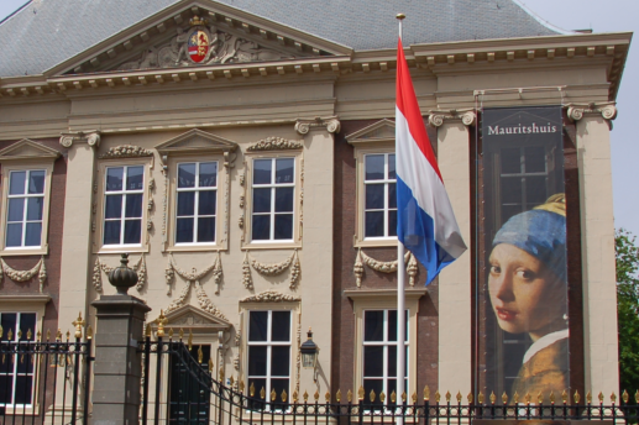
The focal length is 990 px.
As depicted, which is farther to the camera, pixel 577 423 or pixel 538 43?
pixel 538 43

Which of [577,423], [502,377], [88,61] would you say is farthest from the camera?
[88,61]

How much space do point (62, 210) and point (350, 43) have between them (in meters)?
9.57

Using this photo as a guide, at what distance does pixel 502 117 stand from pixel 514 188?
73.5 inches

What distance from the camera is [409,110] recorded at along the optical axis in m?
18.6

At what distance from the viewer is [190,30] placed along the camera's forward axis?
28121 millimetres

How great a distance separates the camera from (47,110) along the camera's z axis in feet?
94.8

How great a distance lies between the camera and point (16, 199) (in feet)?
94.1

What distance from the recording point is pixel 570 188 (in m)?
25.6

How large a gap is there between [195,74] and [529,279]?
1057 centimetres

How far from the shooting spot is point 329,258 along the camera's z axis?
26.1m

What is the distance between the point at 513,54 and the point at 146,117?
1016 centimetres

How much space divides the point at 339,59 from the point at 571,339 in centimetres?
932

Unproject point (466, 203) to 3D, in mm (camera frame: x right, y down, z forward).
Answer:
(3776, -230, 25860)

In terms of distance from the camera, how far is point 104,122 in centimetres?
2828

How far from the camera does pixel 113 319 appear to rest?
1405cm

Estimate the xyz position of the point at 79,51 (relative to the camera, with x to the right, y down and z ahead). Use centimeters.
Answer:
(-740, -498, 3047)

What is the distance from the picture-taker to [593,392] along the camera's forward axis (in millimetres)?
24252

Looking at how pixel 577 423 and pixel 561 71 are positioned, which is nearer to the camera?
pixel 577 423

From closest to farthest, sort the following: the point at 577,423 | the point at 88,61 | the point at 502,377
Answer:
the point at 577,423
the point at 502,377
the point at 88,61

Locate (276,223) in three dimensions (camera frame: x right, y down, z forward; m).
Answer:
(-1.18, 0.29, 26.96)

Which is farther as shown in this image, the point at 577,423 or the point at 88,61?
the point at 88,61

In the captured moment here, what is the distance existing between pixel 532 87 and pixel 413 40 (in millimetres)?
4066
